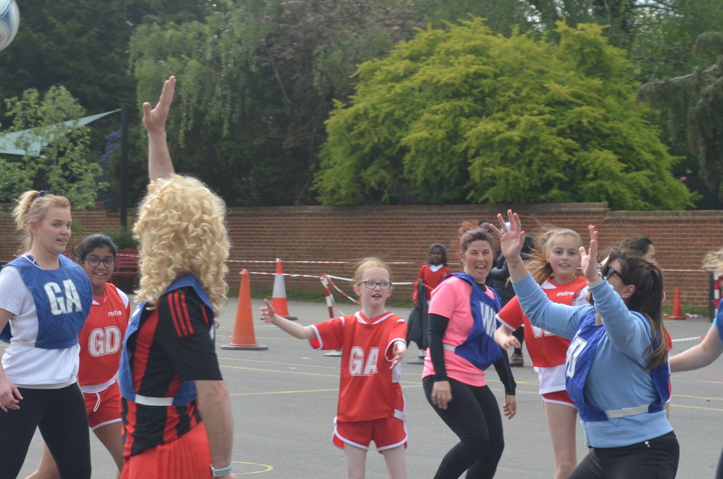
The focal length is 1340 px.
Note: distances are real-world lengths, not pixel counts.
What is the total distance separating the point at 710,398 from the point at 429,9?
25.1 m

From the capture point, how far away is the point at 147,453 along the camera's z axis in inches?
160

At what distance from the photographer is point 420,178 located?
1248 inches

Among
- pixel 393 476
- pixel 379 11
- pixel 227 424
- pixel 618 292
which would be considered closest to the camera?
pixel 227 424

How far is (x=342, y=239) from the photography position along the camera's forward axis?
34854 mm

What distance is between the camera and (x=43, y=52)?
142ft

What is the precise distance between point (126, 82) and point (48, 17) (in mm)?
3419

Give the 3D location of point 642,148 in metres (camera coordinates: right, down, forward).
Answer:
(6.36, -2.05, 30.56)

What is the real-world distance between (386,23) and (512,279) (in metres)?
32.1

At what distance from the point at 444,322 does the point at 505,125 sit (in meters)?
22.8

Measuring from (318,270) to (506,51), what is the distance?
8.42 meters

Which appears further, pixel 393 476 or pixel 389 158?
pixel 389 158

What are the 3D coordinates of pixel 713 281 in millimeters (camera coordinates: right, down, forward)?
(6366, 760, 24400)

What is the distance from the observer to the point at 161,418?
4081 mm

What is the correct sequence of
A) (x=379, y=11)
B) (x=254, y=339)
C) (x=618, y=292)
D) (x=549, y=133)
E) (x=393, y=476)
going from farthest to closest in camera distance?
1. (x=379, y=11)
2. (x=549, y=133)
3. (x=254, y=339)
4. (x=393, y=476)
5. (x=618, y=292)

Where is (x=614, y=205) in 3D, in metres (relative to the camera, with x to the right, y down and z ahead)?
(5.62, -0.75, 30.02)

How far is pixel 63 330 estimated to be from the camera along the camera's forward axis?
248 inches

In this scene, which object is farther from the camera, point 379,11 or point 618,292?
point 379,11

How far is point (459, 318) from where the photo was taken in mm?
7348

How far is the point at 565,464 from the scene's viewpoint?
7.02 meters

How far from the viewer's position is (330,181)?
3444cm

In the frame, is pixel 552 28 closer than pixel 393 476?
No

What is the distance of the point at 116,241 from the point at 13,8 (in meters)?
24.4
